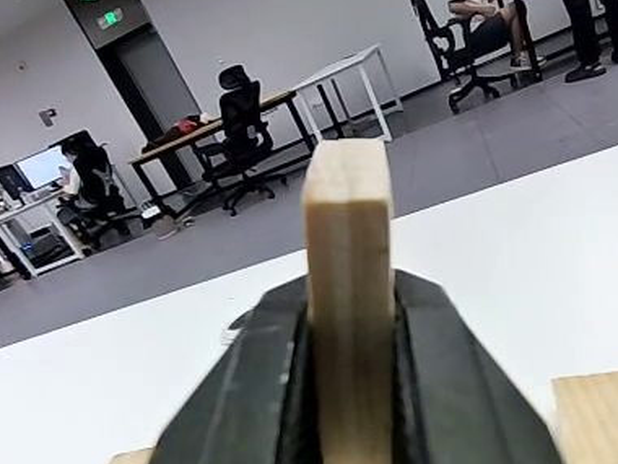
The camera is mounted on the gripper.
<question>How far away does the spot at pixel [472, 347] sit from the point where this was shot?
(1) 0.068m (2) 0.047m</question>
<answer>(1)</answer>
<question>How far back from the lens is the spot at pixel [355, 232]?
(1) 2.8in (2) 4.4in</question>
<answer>(1)</answer>
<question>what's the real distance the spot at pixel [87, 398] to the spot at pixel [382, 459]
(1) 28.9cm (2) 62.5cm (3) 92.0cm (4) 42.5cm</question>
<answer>(4)</answer>
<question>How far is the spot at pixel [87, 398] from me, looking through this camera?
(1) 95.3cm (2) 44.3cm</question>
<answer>(2)</answer>
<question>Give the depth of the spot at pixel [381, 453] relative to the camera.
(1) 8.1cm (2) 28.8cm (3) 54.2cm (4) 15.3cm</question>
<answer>(1)</answer>
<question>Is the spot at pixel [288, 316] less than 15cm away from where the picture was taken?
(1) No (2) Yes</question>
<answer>(2)</answer>
